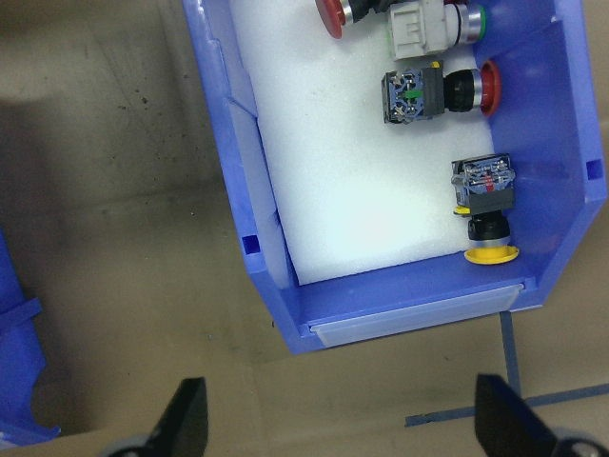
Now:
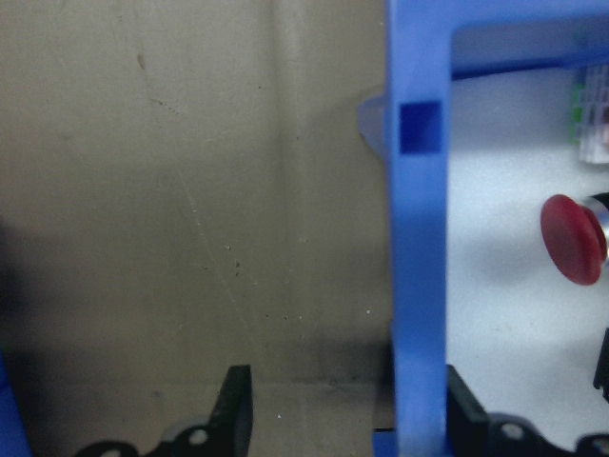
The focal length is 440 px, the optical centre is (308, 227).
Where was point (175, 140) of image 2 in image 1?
[95, 22]
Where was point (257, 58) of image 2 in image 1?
out of view
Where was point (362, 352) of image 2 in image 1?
hidden
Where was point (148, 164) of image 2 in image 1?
[80, 41]
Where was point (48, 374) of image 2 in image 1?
[25, 210]
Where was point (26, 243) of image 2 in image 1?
[3, 111]
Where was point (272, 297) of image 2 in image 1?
[173, 122]
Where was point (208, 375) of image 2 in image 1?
[138, 190]
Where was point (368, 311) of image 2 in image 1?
hidden
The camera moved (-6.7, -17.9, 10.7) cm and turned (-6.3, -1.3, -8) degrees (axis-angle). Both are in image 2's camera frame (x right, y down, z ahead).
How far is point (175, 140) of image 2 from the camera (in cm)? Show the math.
Match in image 1: (95, 22)
Lens distortion: small
Corrected for the turn = (95, 22) rotated by (6.3, 1.3, 8) degrees = (130, -67)
Parallax in y = -67 - 140 = -207 px
Pixels from centre = -67 - 227 = -294 px
Depth = (focal length * move down - pixels from centre * move ahead) / parallax = (440 * (-17.9) - (-294) * 10.7) / (-207) = (-7876 - (-3145.8)) / (-207) = -4730.2 / (-207) = 22.9 cm
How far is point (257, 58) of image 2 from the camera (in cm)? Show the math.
Match in image 1: out of view, so can't triangulate
Estimated depth: about 21.3 cm
